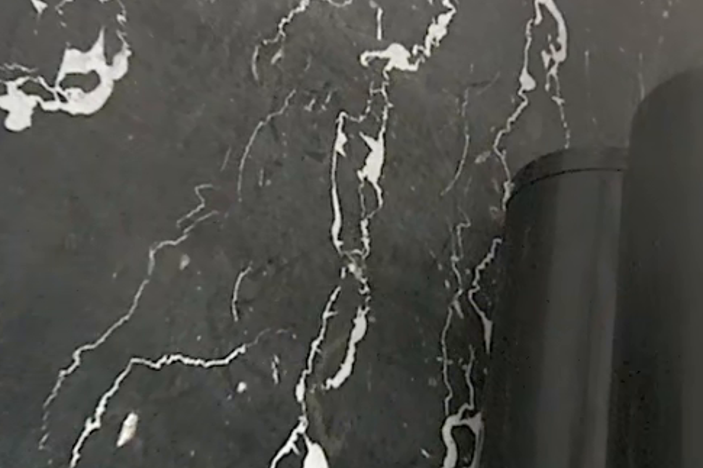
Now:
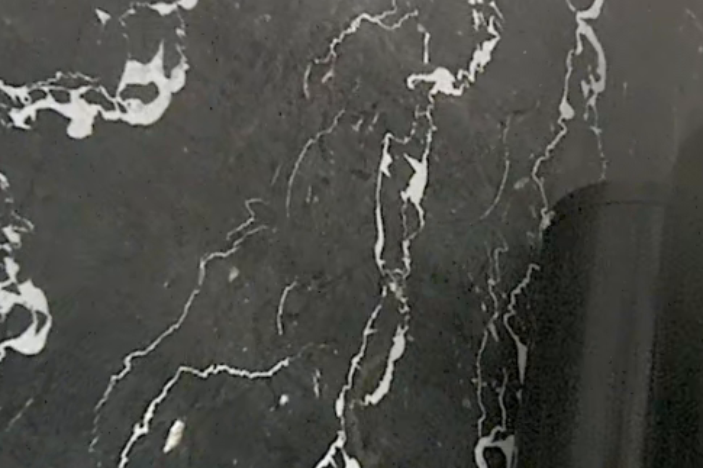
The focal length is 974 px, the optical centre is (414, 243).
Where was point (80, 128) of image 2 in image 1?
[18, 120]
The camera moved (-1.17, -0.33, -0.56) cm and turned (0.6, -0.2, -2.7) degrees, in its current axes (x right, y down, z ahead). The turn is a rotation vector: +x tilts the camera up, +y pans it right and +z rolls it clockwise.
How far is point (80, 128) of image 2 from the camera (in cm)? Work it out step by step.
Same point in image 1: (18, 120)
Lens distortion: small, but non-square pixels can throw off triangulation
Estimated depth ≈ 26.5 cm
